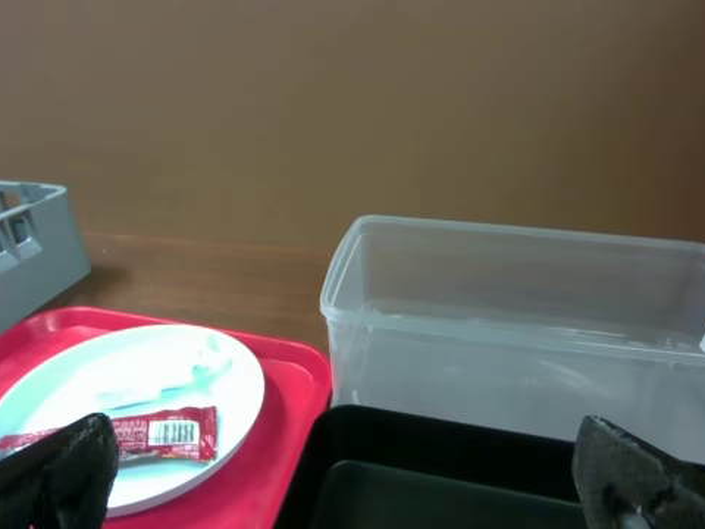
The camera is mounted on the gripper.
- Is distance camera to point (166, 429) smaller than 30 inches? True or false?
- true
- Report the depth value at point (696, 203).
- The depth is 55.1 centimeters.
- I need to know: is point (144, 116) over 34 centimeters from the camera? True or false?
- true
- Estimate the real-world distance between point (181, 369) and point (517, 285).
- Close to 30.8 centimeters.
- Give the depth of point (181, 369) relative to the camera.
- Depth: 39.0 centimeters.
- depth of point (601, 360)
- Around 27.1 centimeters.
